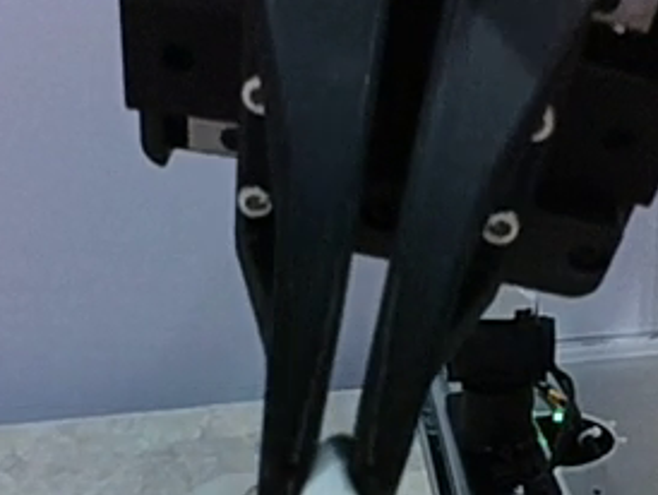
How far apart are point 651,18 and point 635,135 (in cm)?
2.1

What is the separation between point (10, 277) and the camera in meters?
0.857

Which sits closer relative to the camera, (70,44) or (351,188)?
(351,188)

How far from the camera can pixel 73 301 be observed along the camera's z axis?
0.864 m

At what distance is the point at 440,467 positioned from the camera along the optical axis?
666mm

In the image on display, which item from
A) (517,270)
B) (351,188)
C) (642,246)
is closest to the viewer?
(351,188)

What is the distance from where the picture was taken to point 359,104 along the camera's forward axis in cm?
9.9

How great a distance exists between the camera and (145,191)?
83.4 cm

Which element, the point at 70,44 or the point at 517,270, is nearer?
the point at 517,270

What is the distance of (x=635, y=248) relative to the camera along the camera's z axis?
85.1cm

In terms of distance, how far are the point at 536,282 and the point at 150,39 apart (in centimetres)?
8.3

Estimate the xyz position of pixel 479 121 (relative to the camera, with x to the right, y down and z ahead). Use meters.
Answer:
(0.018, -0.015, 0.097)

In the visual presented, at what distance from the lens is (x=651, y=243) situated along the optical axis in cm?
84.7

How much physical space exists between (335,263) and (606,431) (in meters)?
0.661

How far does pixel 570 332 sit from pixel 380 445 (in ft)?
2.765

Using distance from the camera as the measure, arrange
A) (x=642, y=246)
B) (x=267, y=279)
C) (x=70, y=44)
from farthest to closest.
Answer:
1. (x=642, y=246)
2. (x=70, y=44)
3. (x=267, y=279)

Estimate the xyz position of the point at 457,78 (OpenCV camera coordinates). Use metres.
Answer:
(0.016, -0.021, 0.099)

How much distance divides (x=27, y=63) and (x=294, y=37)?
0.776 metres

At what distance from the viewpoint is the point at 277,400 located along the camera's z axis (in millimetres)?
84

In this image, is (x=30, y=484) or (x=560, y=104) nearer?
(x=560, y=104)

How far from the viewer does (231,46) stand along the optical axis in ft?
0.459

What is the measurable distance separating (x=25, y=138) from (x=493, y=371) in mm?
528

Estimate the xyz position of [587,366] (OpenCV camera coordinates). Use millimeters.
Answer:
(269, 119, 818)
